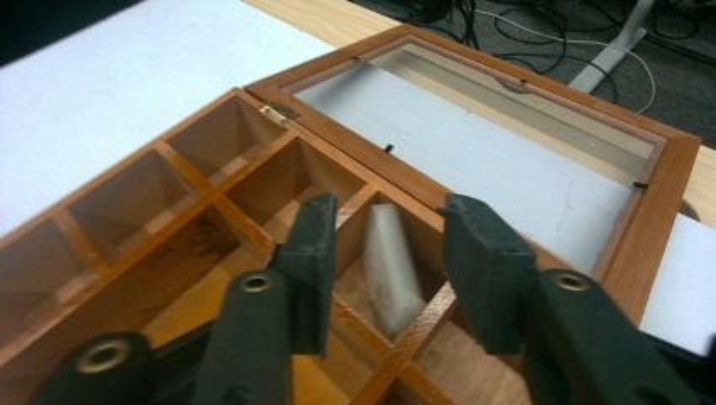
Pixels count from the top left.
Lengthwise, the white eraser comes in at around 6.3 centimetres.
